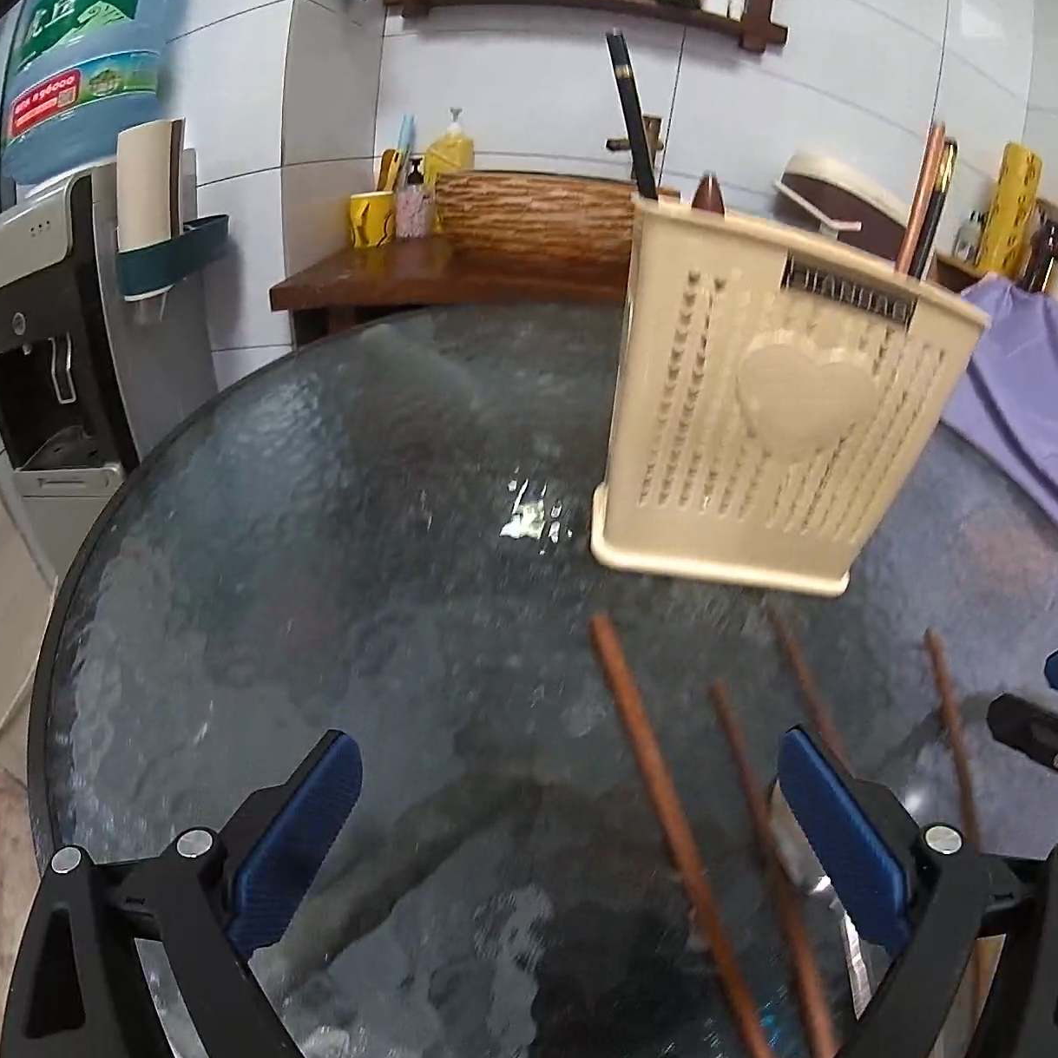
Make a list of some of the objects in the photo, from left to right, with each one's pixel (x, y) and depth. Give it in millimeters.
- yellow cup: [371, 216]; 748 mm
- yellow pump bottle: [453, 150]; 752 mm
- woven basket: [531, 217]; 581 mm
- beige plastic utensil holder: [779, 386]; 174 mm
- brown wooden chopstick: [816, 707]; 200 mm
- brown wooden chopstick: [956, 741]; 190 mm

